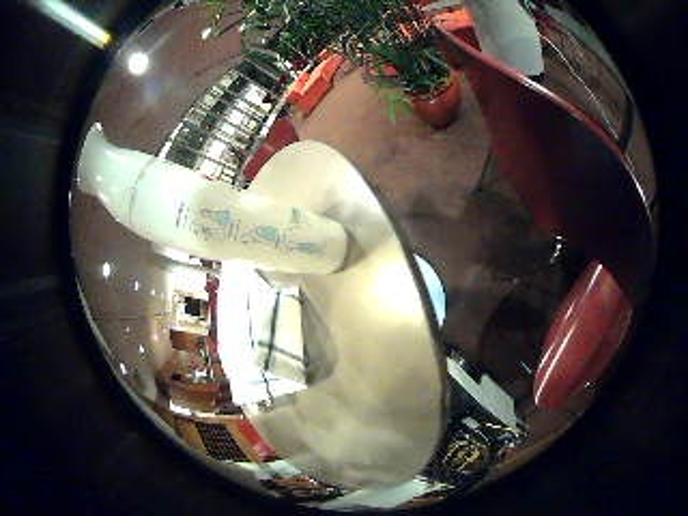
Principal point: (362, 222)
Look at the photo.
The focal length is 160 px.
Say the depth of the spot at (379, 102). around 1658 millimetres
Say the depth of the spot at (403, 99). around 842 millimetres
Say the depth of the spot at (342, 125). around 2001 millimetres
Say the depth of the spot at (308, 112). around 3343 millimetres
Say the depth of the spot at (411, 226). around 982 millimetres
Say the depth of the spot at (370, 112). around 1691 millimetres
